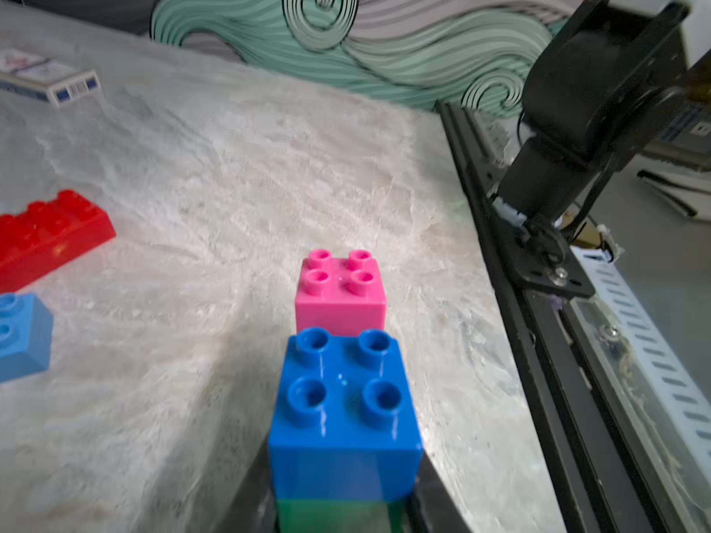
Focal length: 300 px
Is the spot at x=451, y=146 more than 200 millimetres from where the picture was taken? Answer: Yep.
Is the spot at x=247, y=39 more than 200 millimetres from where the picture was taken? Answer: Yep.
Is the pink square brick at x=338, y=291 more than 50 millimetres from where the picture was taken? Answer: Yep.
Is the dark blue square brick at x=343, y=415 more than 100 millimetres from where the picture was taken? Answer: Nope.
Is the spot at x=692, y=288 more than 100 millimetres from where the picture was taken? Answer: Yep.
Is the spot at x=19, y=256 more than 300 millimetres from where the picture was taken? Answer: Nope.
